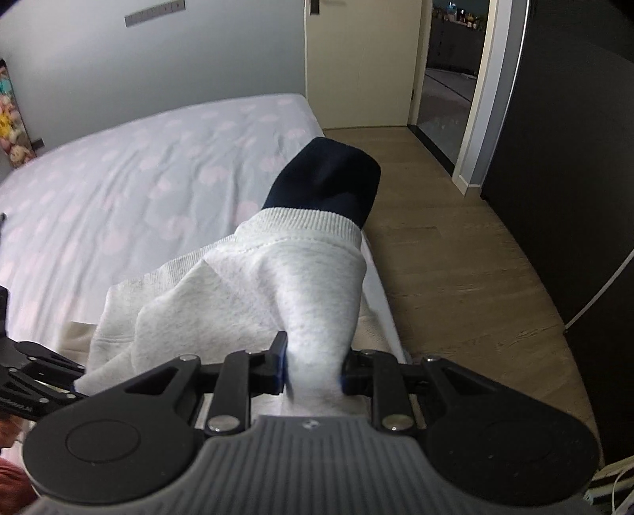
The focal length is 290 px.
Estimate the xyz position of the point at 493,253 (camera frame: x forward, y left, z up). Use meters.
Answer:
(1.112, -0.788, 0.053)

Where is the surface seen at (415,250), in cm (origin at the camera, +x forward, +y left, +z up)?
(113.3, -41.4, 5.8)

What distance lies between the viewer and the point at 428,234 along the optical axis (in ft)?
3.915

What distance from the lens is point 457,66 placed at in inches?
113.06

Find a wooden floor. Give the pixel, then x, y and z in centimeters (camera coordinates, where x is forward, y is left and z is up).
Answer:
(456,258), at (110.2, -58.4, 3.0)

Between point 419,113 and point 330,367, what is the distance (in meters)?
2.511

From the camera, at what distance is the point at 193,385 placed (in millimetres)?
74

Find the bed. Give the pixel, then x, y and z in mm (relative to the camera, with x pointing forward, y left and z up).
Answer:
(131, 166), at (763, 563, 307)

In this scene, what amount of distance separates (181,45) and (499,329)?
2.315 m

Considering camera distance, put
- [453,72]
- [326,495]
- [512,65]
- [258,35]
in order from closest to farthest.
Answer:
[326,495]
[512,65]
[258,35]
[453,72]

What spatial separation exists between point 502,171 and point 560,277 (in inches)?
22.54

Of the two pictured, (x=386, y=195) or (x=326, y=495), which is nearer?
(x=326, y=495)

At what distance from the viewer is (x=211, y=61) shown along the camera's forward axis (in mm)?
1531

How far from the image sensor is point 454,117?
80.59 inches

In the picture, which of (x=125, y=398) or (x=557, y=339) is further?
(x=557, y=339)

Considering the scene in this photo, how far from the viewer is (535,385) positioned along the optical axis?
2.370 feet

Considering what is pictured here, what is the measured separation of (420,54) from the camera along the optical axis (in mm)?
1614

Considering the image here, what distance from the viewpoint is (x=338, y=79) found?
1.677 meters

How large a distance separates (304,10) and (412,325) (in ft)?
5.926

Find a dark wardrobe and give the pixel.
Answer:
(575, 159)
